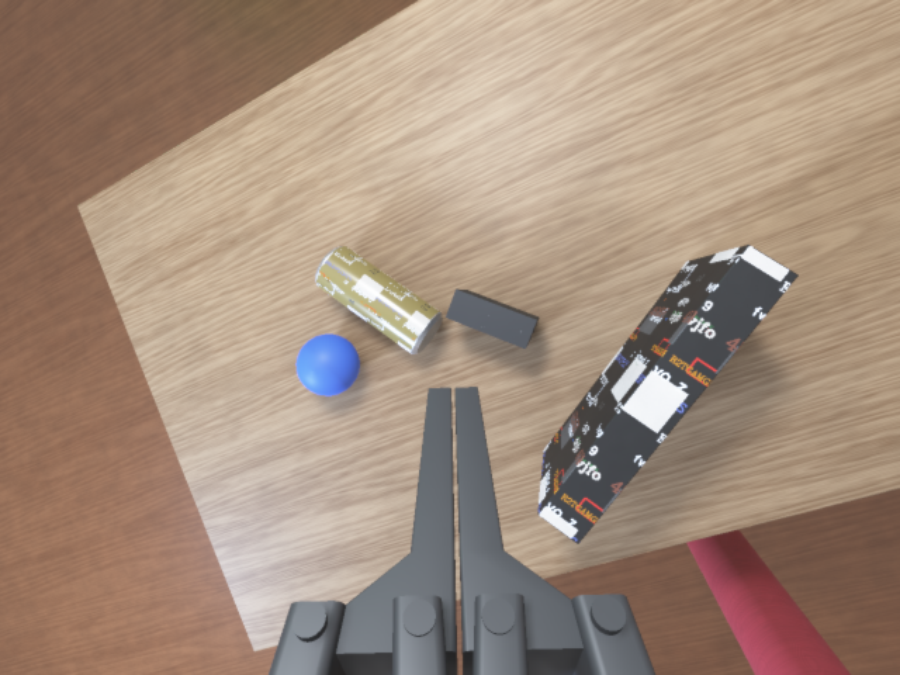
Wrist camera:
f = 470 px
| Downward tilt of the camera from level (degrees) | 76 |
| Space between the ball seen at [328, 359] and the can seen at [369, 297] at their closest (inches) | 1.2 |
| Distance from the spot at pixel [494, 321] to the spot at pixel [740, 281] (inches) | 7.8 |
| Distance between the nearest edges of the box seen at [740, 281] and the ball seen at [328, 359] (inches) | 8.4 |
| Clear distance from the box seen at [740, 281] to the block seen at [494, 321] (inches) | 3.0 |
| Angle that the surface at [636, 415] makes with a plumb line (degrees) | 90 |
